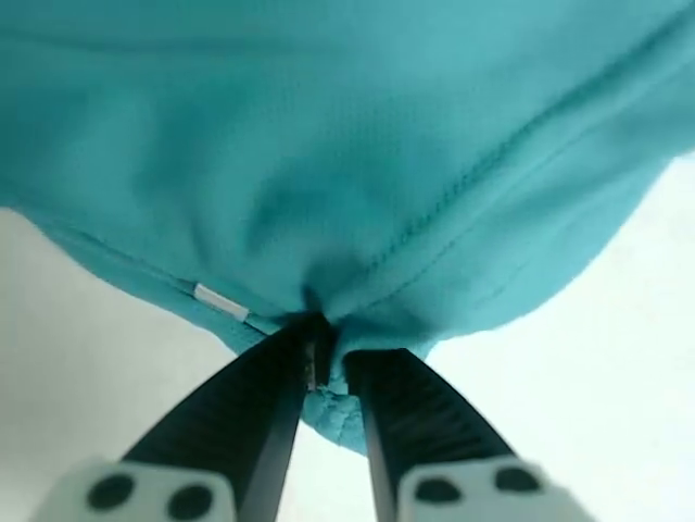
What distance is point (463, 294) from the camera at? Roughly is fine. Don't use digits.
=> Thirteen centimetres.
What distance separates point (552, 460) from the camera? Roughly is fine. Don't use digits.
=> Sixteen centimetres.
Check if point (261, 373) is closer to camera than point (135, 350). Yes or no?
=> Yes.
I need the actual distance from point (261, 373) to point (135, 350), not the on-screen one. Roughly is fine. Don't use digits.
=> Six centimetres.
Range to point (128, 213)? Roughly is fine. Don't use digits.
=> Twelve centimetres.
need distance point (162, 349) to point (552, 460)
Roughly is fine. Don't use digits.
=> Thirteen centimetres.
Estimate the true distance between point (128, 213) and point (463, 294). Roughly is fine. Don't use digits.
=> Nine centimetres.
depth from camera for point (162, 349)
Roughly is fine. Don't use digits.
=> Fourteen centimetres.
